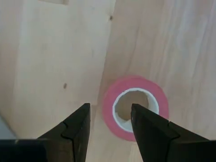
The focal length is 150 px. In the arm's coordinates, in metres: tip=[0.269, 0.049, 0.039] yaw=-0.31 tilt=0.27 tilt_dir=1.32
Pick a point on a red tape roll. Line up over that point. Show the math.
Red tape roll: pixel (159, 93)
Where the gripper would land: (107, 101)
Error right in the image ≈ 0.046 m
Error up in the image ≈ 0.007 m
Image right, in the arm's axes = (cos(yaw), sin(yaw)) = (cos(-0.31), sin(-0.31)) = (0.952, -0.305)
Image up, in the arm's axes = (-sin(yaw), cos(yaw)) = (0.305, 0.952)
Move = error right × image right + error up × image up = 0.046 × (0.952, -0.305) + 0.007 × (0.305, 0.952) = (0.046, -0.007) m
Goal = tip + move = (0.269, 0.049) + (0.046, -0.007) = (0.315, 0.042) m
Distance to move = √(0.046² + (-0.007)²) = 0.047 m
Lined up already (within 0.02 m)? 0.047 ≥ 0.02, so no
